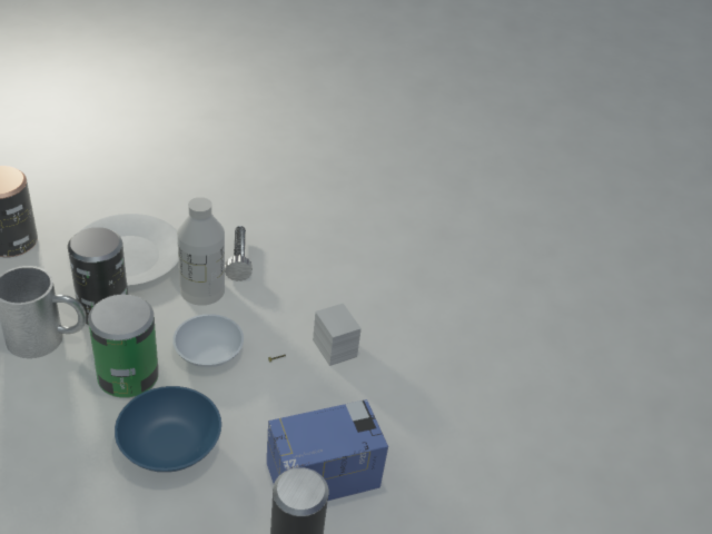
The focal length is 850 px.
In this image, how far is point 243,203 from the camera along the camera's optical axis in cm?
134.3

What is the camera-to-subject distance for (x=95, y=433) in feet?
3.249

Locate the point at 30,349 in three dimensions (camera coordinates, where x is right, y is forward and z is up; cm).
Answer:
(-40.2, 105.5, -10.2)

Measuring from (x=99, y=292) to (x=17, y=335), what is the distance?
0.109 m

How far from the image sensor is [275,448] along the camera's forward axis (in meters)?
0.918

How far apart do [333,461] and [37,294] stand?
0.454 m

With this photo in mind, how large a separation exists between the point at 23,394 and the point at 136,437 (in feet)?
0.515

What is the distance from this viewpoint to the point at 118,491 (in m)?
0.936

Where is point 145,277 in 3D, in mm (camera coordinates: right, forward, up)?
(-290, 1174, -15)

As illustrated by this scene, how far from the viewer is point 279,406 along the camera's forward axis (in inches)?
41.19

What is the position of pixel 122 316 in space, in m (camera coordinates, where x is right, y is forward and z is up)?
(-0.269, 0.983, -0.057)

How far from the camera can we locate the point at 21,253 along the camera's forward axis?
3.931 feet

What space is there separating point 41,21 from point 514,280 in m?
1.113

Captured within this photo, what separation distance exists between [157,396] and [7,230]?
352 mm

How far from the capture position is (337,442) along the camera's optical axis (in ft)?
3.010

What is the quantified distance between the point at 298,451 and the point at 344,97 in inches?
34.74

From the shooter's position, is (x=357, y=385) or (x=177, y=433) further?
(x=357, y=385)

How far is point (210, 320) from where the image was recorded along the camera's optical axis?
1120 millimetres

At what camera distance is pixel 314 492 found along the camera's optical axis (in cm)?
80.3

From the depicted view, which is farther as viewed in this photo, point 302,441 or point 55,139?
point 55,139

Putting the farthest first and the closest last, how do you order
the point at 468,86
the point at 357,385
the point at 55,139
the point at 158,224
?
the point at 468,86
the point at 55,139
the point at 158,224
the point at 357,385

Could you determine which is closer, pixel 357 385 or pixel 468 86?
pixel 357 385

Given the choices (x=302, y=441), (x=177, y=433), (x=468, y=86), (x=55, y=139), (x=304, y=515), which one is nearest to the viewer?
(x=304, y=515)
